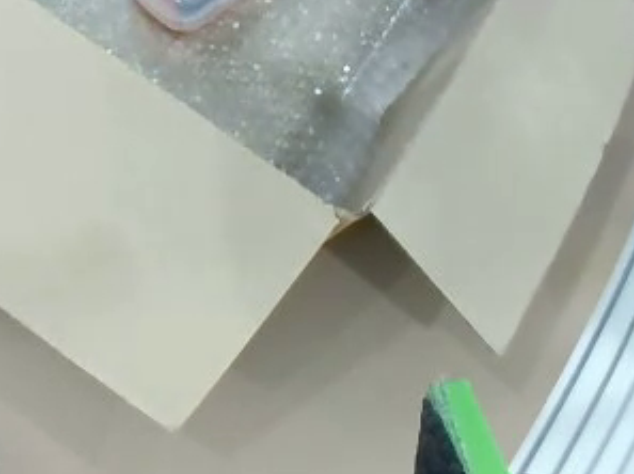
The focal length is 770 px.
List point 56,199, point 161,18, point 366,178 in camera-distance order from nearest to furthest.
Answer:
1. point 56,199
2. point 366,178
3. point 161,18

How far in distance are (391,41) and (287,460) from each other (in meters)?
0.247

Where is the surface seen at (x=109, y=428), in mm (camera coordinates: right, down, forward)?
(-106, 102, 388)

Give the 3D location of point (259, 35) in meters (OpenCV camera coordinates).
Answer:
(-0.032, -0.117, 0.440)

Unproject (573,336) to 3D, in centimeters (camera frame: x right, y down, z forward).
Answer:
(16.2, 6.2, 46.9)

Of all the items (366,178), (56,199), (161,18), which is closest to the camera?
(56,199)

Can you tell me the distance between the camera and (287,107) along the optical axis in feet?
1.429

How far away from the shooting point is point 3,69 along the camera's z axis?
318 mm

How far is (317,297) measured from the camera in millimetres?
430

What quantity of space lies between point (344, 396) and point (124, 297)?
14.7 cm

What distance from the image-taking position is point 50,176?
0.327 m

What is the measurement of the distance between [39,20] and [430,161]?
0.184 metres

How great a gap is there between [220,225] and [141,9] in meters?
0.165

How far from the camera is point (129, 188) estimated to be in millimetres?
328

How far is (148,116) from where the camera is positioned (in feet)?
1.058

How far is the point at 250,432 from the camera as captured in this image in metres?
0.408

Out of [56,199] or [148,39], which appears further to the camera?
[148,39]

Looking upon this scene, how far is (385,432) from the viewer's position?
1.402 feet

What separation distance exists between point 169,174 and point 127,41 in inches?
5.08

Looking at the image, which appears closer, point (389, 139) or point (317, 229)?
point (317, 229)

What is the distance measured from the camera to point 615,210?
1.621 feet

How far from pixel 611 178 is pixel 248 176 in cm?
28.5
